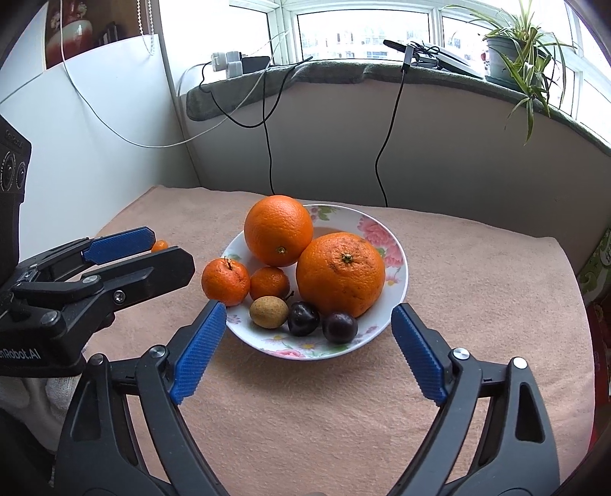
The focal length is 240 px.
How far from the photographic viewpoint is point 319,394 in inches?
5.91

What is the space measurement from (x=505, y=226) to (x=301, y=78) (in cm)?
50.3

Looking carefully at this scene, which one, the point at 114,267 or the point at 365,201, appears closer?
the point at 114,267

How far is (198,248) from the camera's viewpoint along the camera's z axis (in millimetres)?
293

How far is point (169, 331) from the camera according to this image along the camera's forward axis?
0.659ft

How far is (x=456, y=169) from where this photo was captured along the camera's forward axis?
1.146ft

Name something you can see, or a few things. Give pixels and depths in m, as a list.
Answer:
- tan round fruit [268,312]: 0.169 m
- white flower-patterned bowl [383,231]: 0.231 m
- peach cloth-covered worktop [306,412]: 0.139 m

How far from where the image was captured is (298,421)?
13.3 centimetres

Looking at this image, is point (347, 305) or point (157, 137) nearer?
point (347, 305)

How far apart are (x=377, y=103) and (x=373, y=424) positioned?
42.2cm

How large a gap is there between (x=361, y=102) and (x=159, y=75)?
1.598ft

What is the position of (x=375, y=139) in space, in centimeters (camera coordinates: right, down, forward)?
(12.1, -17.7, 37.3)

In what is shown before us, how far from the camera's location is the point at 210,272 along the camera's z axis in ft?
0.57

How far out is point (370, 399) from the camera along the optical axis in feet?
0.46

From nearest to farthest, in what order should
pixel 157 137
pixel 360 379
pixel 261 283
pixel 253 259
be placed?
pixel 360 379, pixel 261 283, pixel 253 259, pixel 157 137

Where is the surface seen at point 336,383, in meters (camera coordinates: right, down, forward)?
(0.022, 0.110, 0.155)

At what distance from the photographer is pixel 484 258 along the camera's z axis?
0.723 ft

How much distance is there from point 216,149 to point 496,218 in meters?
0.65
